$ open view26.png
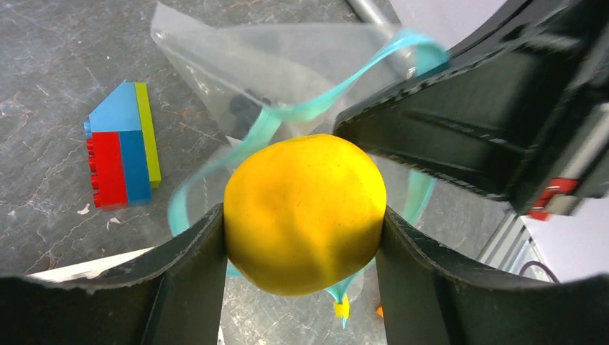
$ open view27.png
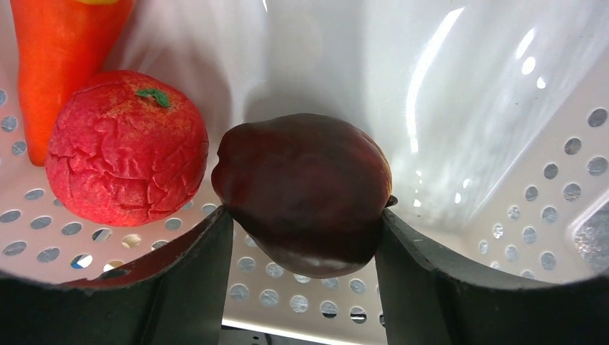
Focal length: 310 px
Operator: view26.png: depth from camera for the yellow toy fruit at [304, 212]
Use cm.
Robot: 11.2 centimetres.
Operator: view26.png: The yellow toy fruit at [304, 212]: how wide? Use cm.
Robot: 6.2 centimetres.
